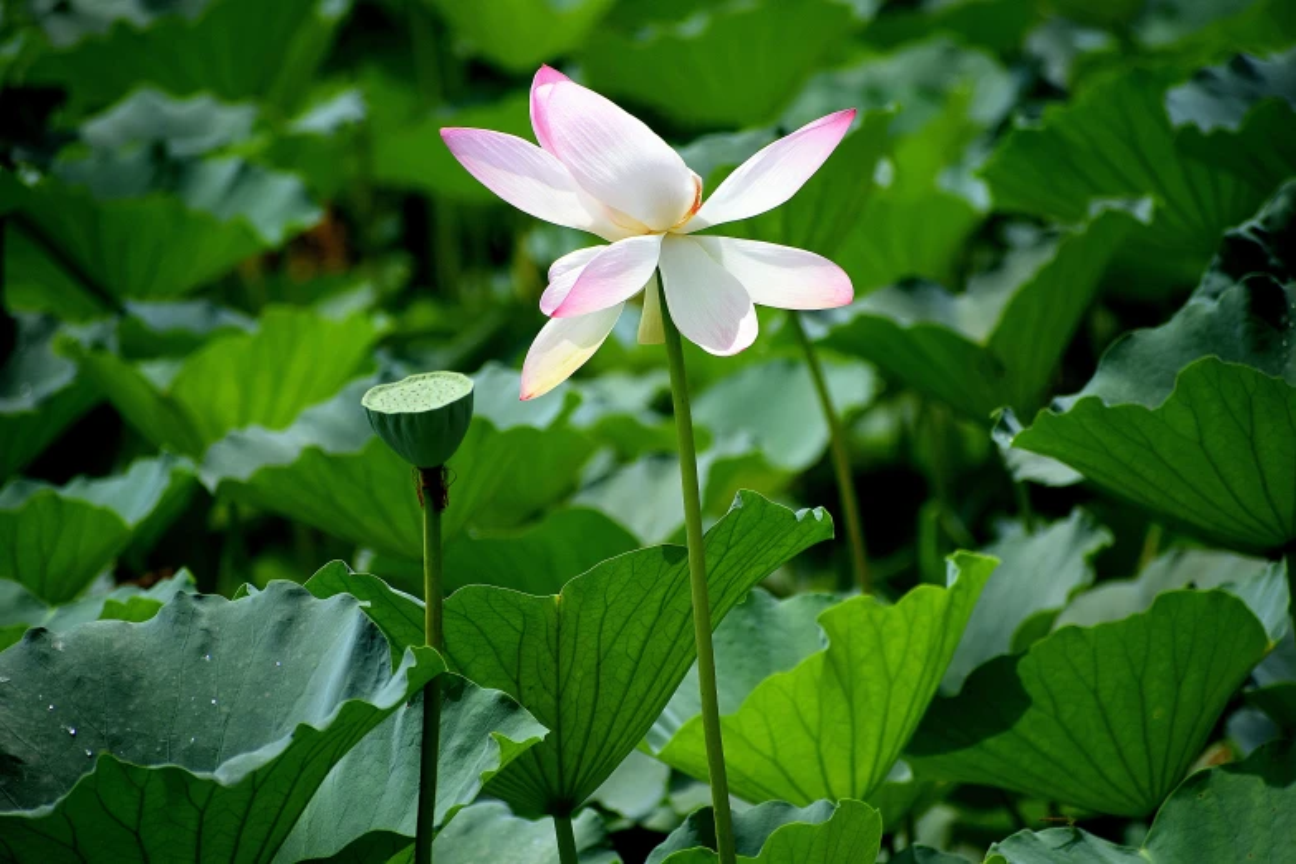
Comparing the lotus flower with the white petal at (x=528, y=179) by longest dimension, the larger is the lotus flower.
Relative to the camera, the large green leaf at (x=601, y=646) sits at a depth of 50.6 inches.
